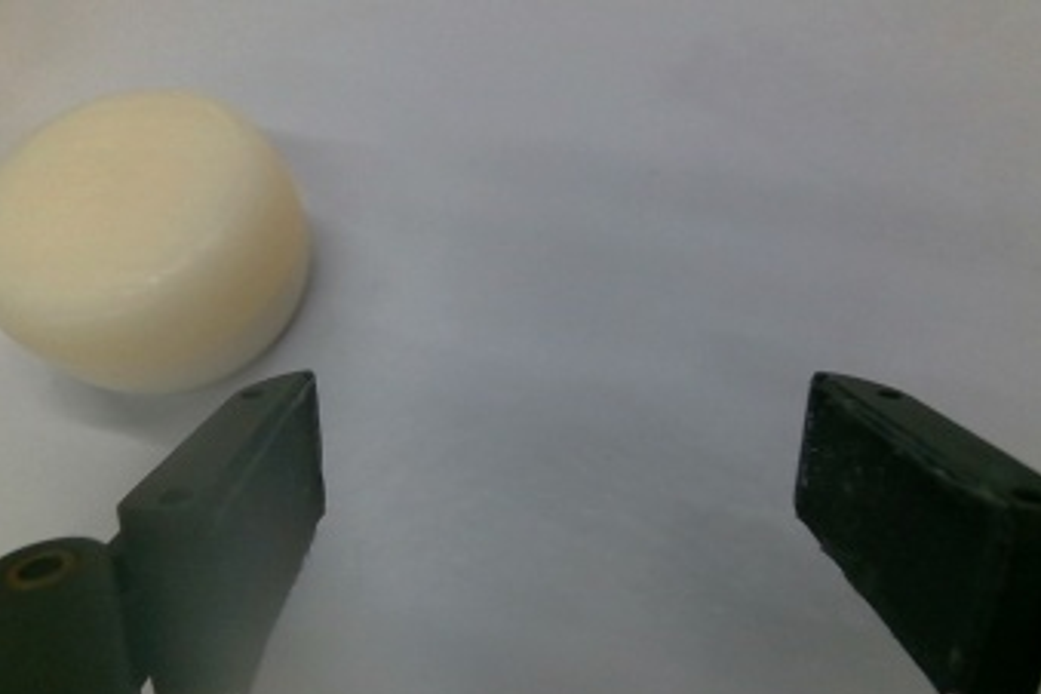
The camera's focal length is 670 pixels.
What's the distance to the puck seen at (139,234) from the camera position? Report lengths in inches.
5.2 in

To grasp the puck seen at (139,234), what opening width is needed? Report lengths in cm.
6.4 cm

